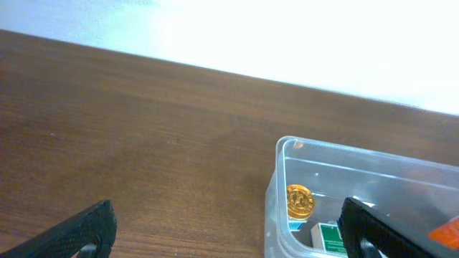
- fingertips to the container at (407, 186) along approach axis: 171 mm
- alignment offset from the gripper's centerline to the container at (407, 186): 235 mm right and 131 mm down
